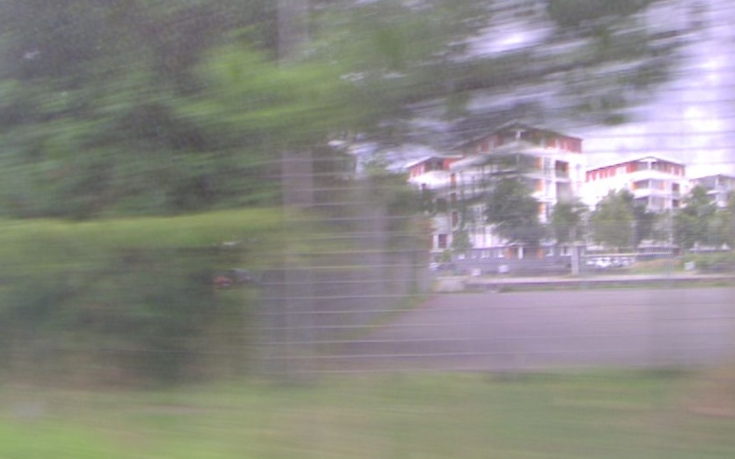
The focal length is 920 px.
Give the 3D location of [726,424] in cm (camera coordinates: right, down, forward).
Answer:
(297, 155, 721)

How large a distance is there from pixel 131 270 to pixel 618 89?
6.46 meters

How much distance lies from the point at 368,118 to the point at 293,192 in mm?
7596

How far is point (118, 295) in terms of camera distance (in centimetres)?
1151

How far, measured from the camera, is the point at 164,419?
933 cm

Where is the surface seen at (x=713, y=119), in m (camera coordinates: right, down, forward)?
(4.72, -1.46, 12.08)

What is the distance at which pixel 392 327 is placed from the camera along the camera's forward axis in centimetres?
2563

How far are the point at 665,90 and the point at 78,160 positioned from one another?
24.6ft

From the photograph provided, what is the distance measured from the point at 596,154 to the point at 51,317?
743 centimetres

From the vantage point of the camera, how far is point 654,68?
10.1m

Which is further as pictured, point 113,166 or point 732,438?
point 113,166

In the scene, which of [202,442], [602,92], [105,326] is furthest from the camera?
[105,326]

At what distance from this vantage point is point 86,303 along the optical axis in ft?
39.4

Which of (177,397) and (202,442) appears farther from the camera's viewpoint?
(177,397)

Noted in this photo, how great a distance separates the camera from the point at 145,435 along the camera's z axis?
7769 millimetres

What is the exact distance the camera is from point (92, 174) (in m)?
12.9

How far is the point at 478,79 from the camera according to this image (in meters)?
9.30

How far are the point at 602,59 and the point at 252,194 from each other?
19.2ft

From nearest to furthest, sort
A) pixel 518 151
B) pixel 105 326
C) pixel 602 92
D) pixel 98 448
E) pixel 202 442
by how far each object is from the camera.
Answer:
pixel 98 448 < pixel 202 442 < pixel 518 151 < pixel 602 92 < pixel 105 326

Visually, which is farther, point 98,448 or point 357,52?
point 357,52

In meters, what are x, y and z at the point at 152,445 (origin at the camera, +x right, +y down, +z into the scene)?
(-1.63, 1.60, 7.27)

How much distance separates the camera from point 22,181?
12.4 m

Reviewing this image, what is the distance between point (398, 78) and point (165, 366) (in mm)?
6203
